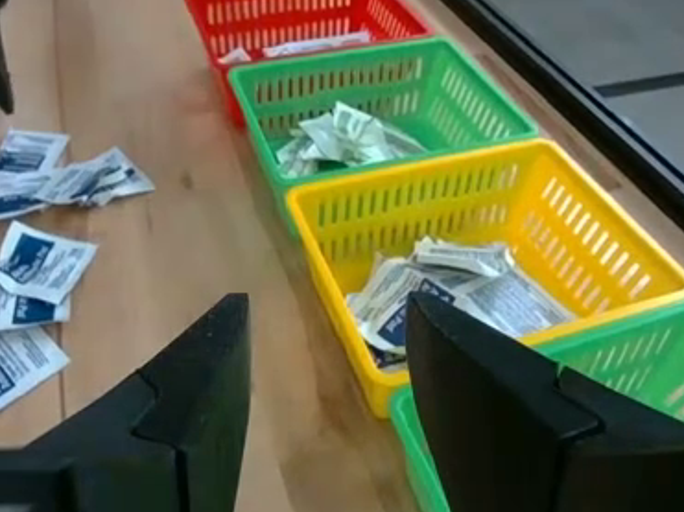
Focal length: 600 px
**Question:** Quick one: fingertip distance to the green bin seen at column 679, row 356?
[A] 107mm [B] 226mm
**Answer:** B

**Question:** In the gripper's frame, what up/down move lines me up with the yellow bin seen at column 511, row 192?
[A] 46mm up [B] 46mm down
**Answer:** B

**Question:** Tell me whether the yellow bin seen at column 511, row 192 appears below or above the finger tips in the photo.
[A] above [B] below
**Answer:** A

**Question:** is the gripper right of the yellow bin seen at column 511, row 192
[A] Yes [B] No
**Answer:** B

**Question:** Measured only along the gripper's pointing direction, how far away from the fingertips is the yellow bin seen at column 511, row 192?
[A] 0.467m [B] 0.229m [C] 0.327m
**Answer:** B

